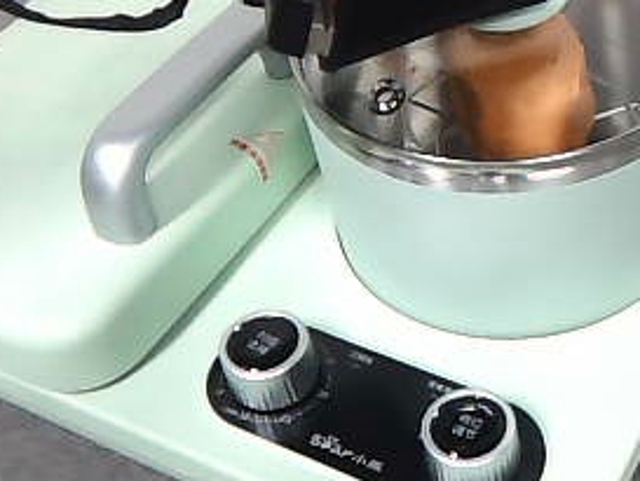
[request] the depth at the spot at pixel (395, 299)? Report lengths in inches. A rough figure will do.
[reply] It's about 16 in away.
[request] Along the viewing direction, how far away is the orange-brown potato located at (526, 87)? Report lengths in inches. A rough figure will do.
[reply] About 15 in from the camera.
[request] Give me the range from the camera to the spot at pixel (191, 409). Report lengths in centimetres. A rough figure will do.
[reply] I'd estimate 40 cm.
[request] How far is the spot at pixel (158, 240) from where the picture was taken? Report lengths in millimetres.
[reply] 423 mm from the camera.
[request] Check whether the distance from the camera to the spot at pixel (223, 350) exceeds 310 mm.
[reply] yes
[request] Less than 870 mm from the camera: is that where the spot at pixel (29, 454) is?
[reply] yes
